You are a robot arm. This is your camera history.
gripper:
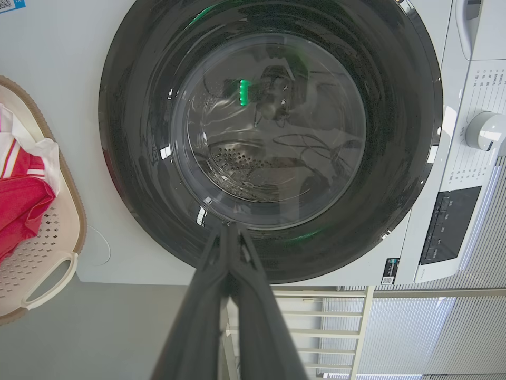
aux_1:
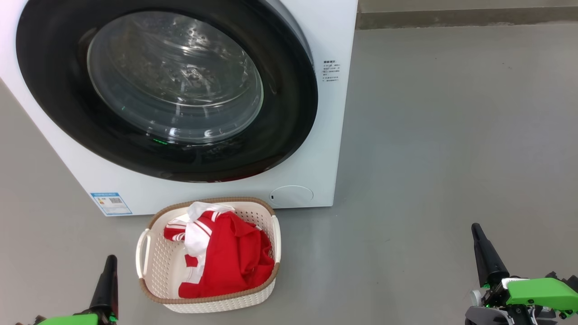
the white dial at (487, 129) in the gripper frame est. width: 4 centimetres
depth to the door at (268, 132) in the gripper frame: 39 centimetres
